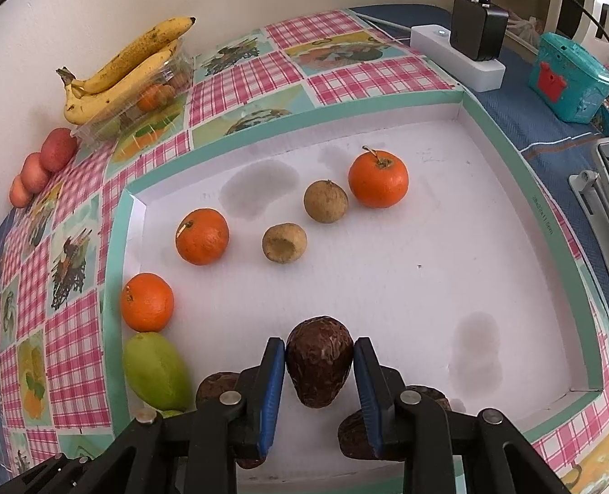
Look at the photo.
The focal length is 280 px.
> Is the separation between the spot at (332,486) and the camera under 0.055 m? (yes/no)
No
> What's the distance to the spot at (260,157) from the camera position, in m? Round it.
0.21 m
> Which of the spot at (137,114) and the spot at (417,55) is the camera farther from?
The spot at (137,114)
> does the camera sit more than 0.3 m from the spot at (235,338)
(yes/no)
No
